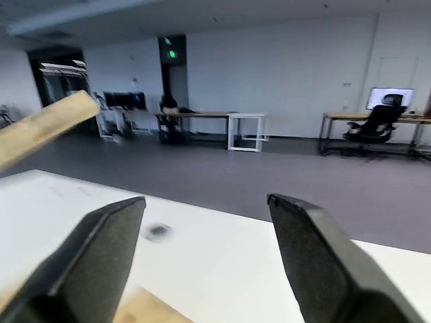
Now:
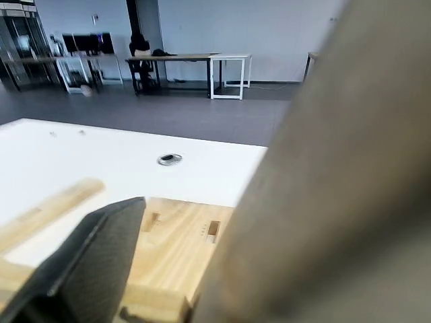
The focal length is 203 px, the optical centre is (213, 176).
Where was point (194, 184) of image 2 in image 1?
[171, 270]
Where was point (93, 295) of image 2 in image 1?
on the gripper
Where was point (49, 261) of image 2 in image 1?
on the gripper
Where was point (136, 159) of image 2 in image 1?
hidden
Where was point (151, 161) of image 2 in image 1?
hidden
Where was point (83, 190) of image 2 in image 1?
hidden
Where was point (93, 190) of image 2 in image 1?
hidden
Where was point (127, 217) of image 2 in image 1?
on the gripper
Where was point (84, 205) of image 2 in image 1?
hidden
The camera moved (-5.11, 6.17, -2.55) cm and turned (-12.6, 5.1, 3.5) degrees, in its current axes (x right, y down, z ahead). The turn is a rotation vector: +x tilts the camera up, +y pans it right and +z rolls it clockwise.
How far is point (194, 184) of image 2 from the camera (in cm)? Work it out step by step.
Same point in image 1: (171, 270)
Lens distortion: small
Without the rotation = (171, 270) rotated by (12.6, -5.1, -3.5) degrees = (160, 224)
Shift in y = 224 − 184 = 40 px
Pixels from centre = 224 − 176 = 48 px
Depth = (focal length × move down − pixels from centre × move ahead) / shift = (203 × 6.17 − 48 × (-2.55)) / 40 = (1252.51 − (-122.4)) / 40 = 1374.91 / 40 = 34.4 cm
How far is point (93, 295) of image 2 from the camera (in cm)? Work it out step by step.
Same point in image 1: it moves with the camera, so can't triangulate
Estimated depth ≈ 6.0 cm
